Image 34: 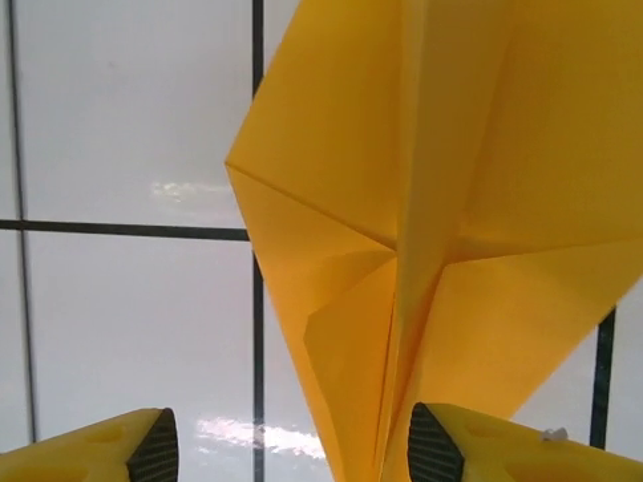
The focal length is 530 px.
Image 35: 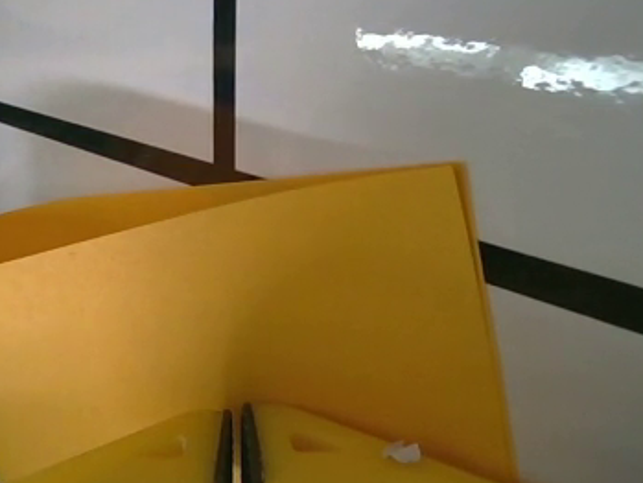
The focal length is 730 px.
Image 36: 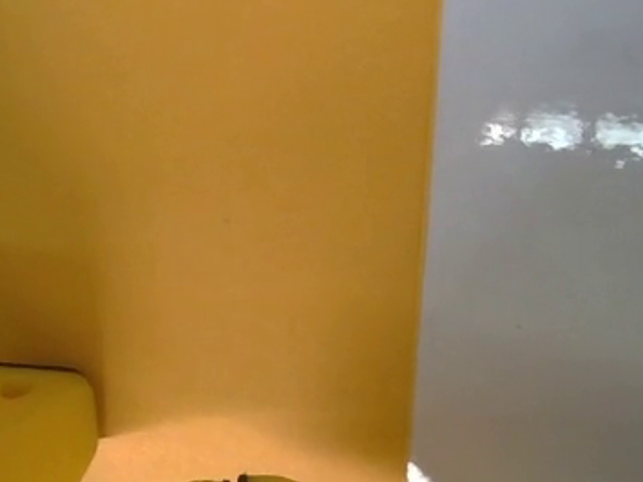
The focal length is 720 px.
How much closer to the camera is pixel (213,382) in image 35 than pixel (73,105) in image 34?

8.9 cm

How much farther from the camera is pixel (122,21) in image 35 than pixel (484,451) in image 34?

2.4 cm

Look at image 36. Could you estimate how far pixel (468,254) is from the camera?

9.0 cm

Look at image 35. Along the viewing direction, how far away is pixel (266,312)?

8.5 cm

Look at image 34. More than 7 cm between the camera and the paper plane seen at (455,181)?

Yep

